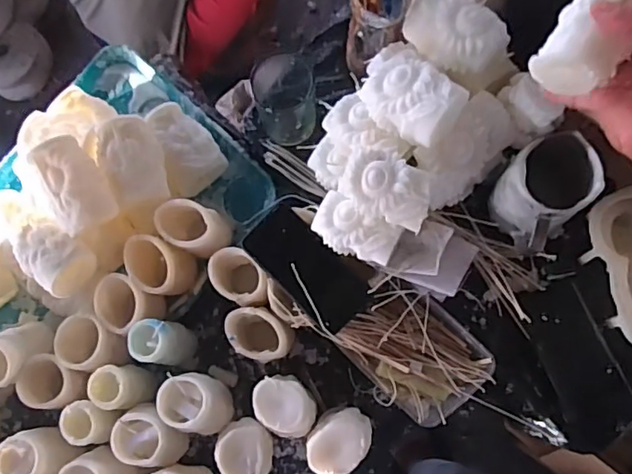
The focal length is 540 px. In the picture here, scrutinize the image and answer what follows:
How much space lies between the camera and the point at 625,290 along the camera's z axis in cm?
58.7

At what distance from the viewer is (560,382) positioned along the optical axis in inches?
23.79

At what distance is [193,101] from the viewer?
2.515ft

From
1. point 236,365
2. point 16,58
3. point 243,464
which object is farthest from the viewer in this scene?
point 16,58

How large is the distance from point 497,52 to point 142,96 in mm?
469

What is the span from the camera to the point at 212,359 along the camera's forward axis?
0.691 m

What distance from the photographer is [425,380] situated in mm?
604

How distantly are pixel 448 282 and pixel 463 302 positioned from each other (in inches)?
2.21

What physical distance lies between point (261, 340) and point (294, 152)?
245mm

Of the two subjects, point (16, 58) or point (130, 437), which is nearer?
point (130, 437)

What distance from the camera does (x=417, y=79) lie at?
0.567 meters

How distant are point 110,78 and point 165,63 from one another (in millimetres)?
86

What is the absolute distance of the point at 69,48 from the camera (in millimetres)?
1647

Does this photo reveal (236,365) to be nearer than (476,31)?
No

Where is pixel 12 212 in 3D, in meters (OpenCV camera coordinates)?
(-0.404, -0.028, 0.709)

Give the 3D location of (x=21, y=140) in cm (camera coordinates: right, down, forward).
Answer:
(-37.4, -11.5, 69.2)

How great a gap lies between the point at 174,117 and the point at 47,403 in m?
0.396

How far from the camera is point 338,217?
0.599 meters

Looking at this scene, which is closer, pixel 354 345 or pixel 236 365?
pixel 354 345

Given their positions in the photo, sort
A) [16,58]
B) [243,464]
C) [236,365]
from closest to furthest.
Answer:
1. [243,464]
2. [236,365]
3. [16,58]

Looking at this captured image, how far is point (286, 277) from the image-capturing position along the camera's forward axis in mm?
617

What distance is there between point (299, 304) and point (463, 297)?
0.642ft

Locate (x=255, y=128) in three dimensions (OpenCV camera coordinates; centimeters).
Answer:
(-8.1, -13.0, 71.8)
